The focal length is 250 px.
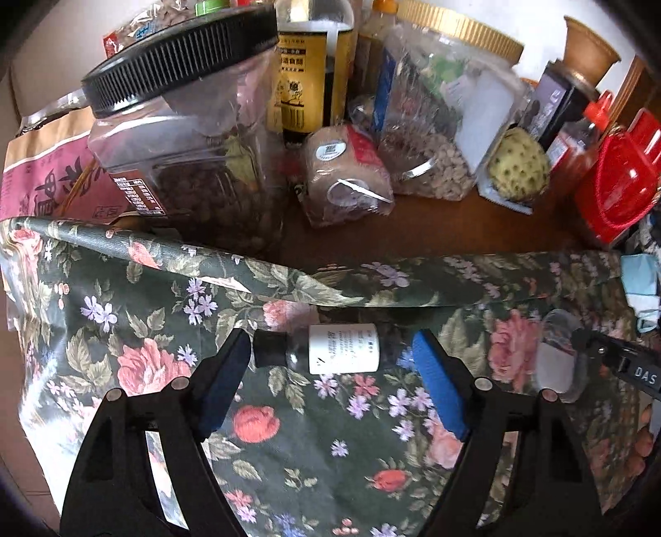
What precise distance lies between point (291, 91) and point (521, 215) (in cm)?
24.9

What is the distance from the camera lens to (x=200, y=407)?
2.33 inches

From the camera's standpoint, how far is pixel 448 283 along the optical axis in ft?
0.427

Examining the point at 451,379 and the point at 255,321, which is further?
the point at 255,321

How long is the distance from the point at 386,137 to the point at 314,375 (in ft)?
0.546

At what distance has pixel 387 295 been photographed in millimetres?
116

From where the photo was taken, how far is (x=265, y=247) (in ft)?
0.491

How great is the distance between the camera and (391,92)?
0.133m

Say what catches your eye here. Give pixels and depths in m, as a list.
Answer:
- small bottle [331, 348]: 0.121 m
- floral cloth [165, 297]: 0.132 m

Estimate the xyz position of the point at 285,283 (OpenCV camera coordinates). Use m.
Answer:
(-0.020, 0.008, 0.109)

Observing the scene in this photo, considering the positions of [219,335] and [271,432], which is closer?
[271,432]

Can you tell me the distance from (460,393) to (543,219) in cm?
26.4

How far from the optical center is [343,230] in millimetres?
184

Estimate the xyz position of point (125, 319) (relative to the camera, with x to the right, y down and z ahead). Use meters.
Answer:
(-0.130, 0.034, 0.119)

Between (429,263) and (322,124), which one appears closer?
(429,263)

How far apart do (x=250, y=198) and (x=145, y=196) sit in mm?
62

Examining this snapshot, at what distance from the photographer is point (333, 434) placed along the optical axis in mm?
122

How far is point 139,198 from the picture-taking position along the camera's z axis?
0.313ft
